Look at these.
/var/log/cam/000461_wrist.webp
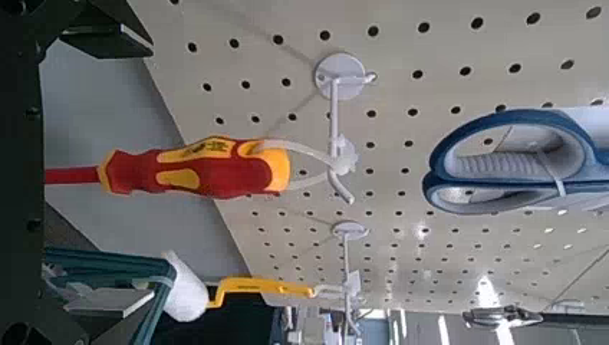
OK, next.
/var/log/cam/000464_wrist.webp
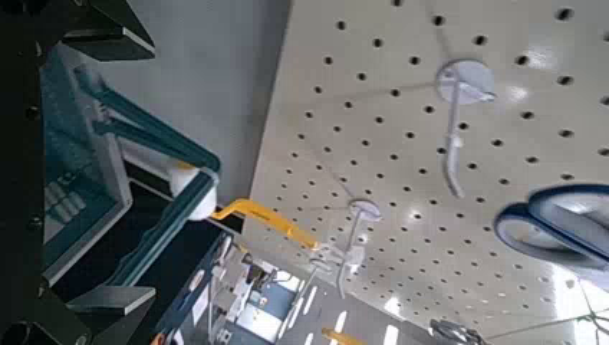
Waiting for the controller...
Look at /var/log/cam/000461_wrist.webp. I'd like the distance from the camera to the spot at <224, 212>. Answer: Roughly 32.6 centimetres
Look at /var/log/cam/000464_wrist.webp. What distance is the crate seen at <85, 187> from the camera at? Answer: Roughly 32.4 centimetres
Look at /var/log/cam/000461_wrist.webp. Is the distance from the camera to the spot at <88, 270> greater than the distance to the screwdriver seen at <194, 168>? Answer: Yes
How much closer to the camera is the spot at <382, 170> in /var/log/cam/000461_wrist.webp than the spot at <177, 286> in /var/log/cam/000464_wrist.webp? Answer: 117.0 centimetres
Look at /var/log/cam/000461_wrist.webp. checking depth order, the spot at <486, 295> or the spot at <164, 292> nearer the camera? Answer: The spot at <164, 292>
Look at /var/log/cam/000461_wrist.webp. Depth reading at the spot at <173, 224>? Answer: Roughly 40.7 centimetres
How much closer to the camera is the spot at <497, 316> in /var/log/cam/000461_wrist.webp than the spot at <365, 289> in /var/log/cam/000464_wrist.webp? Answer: 23.9 centimetres
